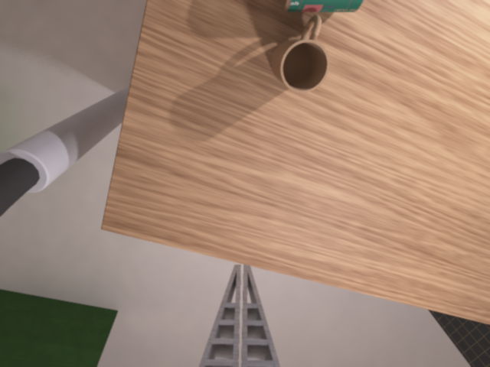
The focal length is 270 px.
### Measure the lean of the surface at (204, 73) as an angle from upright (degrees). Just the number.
90

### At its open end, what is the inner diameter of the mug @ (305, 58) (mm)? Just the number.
64

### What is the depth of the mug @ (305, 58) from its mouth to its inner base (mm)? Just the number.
78

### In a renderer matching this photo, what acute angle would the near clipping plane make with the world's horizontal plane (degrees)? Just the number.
28

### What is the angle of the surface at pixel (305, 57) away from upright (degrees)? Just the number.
90

